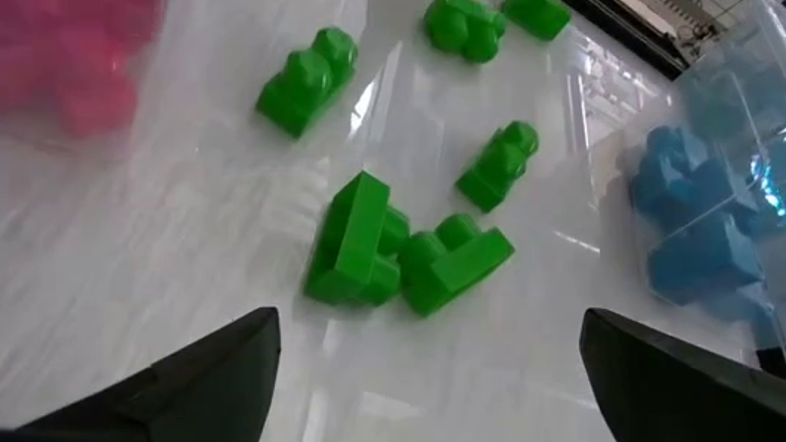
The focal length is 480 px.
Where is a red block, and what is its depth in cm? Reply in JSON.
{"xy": [99, 105], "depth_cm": 21.4}
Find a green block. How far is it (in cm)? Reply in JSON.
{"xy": [303, 90], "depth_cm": 25.9}
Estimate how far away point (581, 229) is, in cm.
37.7
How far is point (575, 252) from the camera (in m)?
0.36
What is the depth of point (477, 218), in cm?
32.5
